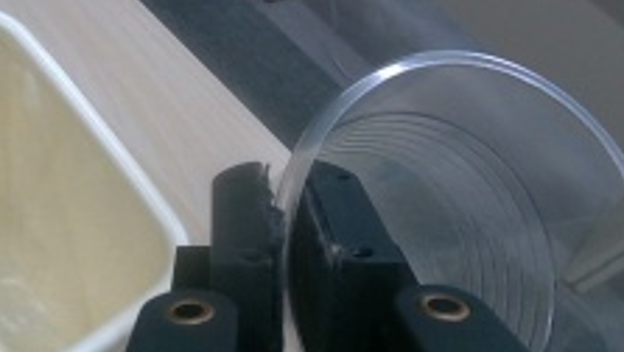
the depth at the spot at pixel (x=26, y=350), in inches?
11.9
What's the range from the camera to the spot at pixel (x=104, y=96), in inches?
17.7
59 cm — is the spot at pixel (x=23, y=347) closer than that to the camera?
Yes
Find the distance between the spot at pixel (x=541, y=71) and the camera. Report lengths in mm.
1572
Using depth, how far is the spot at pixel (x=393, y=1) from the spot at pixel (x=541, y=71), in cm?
83.4
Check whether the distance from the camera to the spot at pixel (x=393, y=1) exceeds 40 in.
Yes
